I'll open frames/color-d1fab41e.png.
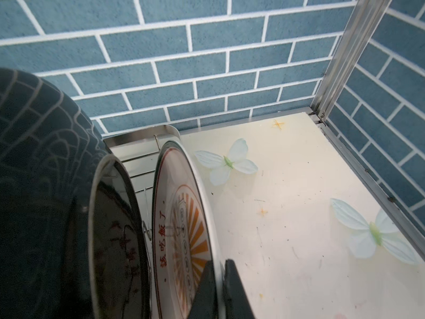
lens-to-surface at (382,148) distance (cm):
32.7
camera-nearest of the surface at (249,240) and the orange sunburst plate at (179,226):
orange sunburst plate at (179,226)
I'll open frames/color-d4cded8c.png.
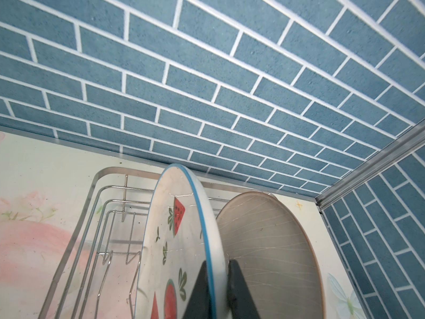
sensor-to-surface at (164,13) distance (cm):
26.0
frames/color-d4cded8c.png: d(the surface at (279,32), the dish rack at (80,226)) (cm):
42.9
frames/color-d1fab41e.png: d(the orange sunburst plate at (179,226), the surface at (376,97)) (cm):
40.2
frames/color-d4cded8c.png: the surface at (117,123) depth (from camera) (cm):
38.0
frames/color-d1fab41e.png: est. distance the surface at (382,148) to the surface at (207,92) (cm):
34.5
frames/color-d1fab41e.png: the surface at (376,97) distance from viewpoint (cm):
32.3
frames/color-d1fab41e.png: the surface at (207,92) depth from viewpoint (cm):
35.9
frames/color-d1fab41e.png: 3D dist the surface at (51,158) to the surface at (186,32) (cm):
27.0
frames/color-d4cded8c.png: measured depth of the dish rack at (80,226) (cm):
29.5
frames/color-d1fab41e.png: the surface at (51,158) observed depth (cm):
7.9
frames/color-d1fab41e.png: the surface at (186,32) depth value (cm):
27.9
